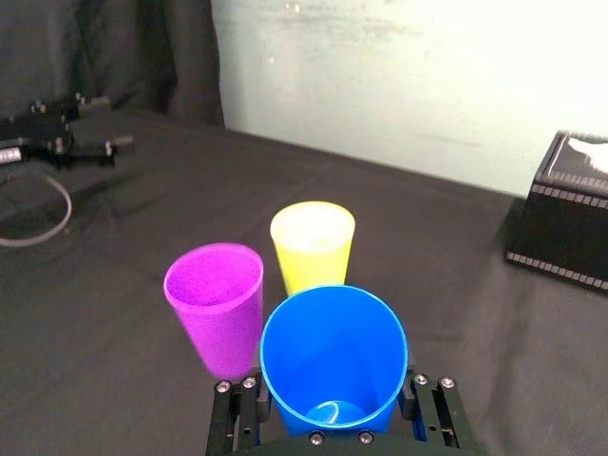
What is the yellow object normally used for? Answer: Holding drinks
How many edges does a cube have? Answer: A cube has twelve edges.
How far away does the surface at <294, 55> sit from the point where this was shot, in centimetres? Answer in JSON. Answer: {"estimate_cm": 86.0}
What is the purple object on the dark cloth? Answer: The purple object is a cup.
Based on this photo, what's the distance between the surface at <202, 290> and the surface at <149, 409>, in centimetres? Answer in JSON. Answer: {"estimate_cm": 8.8}
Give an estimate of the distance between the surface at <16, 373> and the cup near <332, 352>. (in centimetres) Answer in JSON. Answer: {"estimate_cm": 25.8}
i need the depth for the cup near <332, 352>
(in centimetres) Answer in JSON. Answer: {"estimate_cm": 18.4}
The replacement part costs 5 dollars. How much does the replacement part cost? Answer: The replacement part costs 5 dollars.
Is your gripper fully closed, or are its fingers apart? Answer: My gripper's fingers are apart, on either side of the blue cup.
